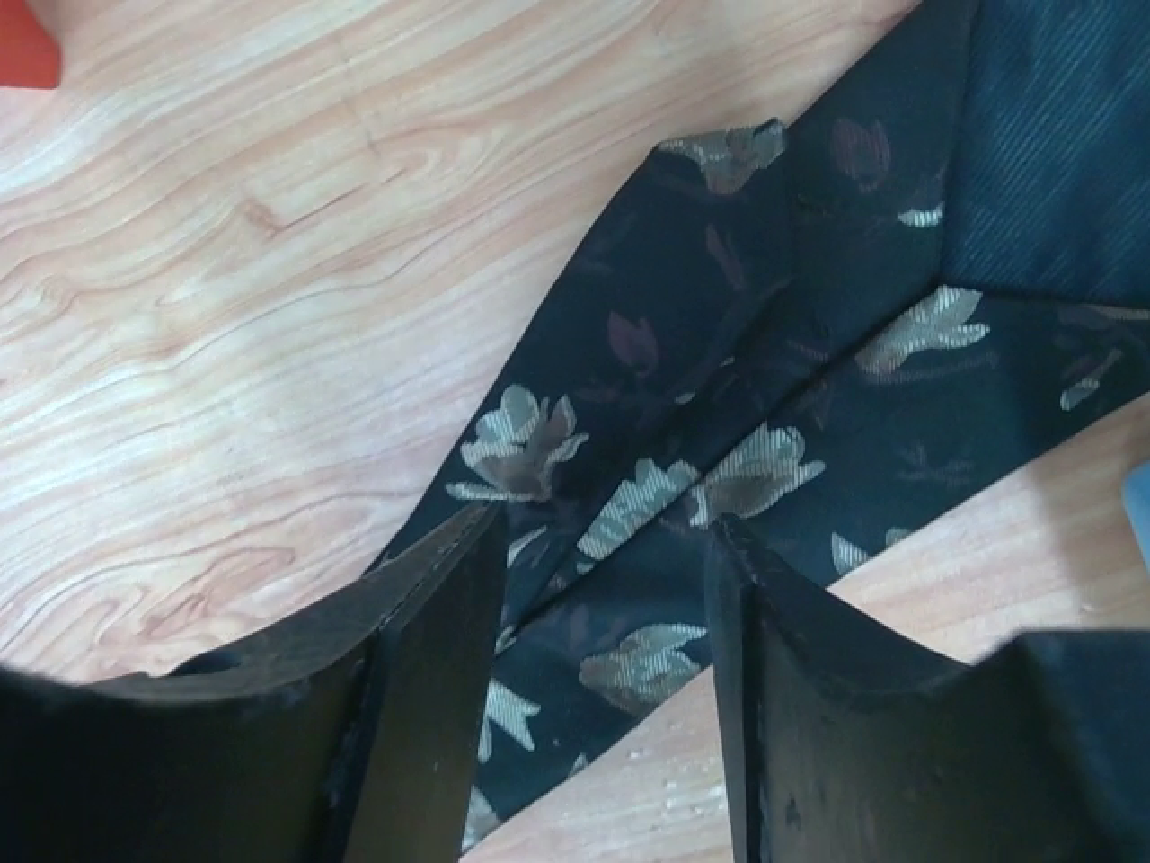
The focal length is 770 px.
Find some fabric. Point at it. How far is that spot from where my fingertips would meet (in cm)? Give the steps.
Where the fingertips would meet: at (600, 520), depth ≈ 14.9 cm
Fabric: at (879, 286), depth ≈ 14.0 cm
Forward = object depth - fingertip depth = 14.0 - 14.9 = -0.9 cm
Right of the fingertips ≈ 5.1 cm
Down from the fingertips ≈ -4.3 cm
Straight-line distance = √(forward² + right² + down²) = √((-0.9)² + 5.1² + (-4.3)²) = 6.7 cm
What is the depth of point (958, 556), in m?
0.16
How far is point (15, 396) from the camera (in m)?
0.18
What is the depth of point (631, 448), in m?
0.15
